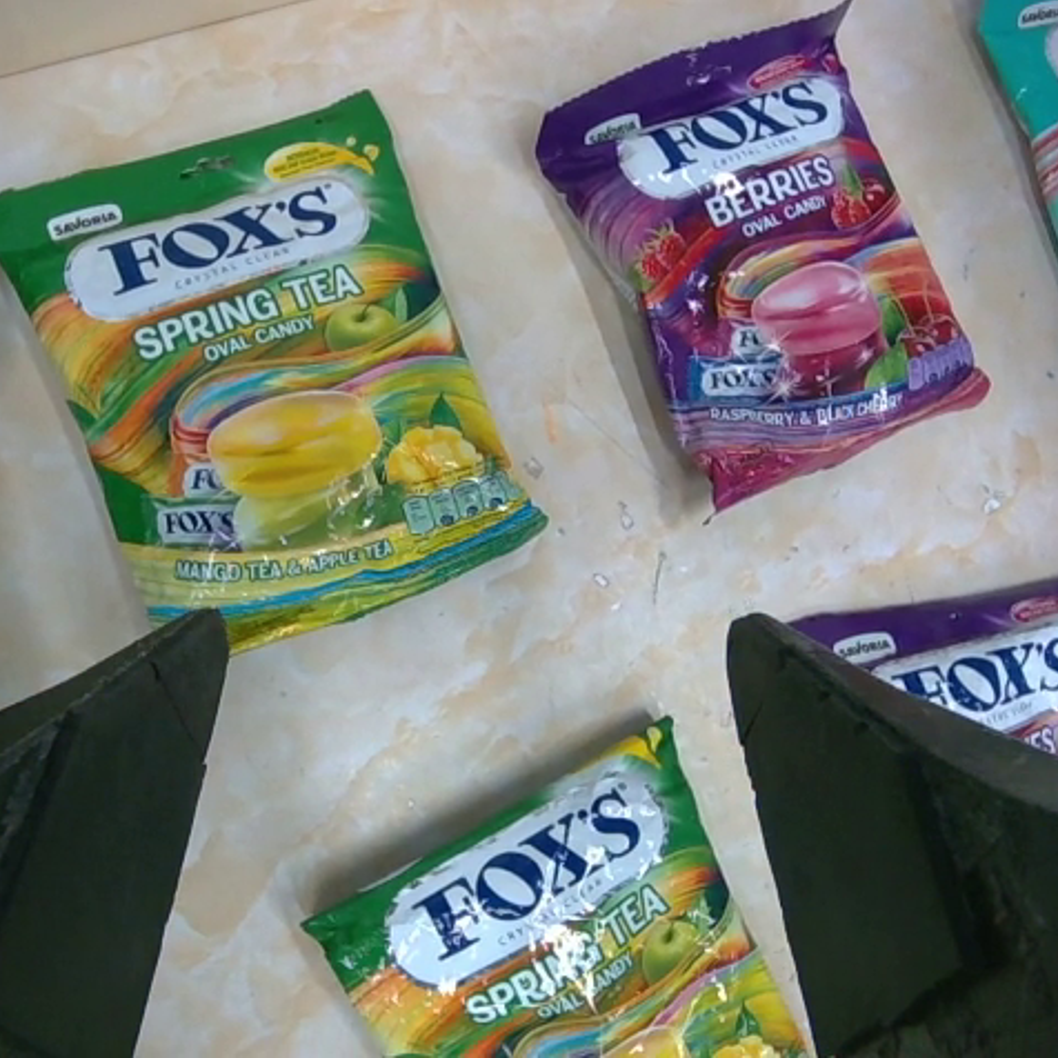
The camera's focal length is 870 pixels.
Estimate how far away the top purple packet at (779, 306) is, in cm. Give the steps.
Physical span ~ 15.9 cm
Endpoints: (680, 54), (840, 461)
Span in the image = sqrt((840 - 680)**2 + (461 - 54)**2) = 437 px
Depth = focal length * physical span / span in the image = 870 * 15.9 / 437 = 31.7 cm
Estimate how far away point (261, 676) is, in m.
0.290
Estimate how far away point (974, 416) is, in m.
0.348
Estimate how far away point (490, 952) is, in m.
0.264
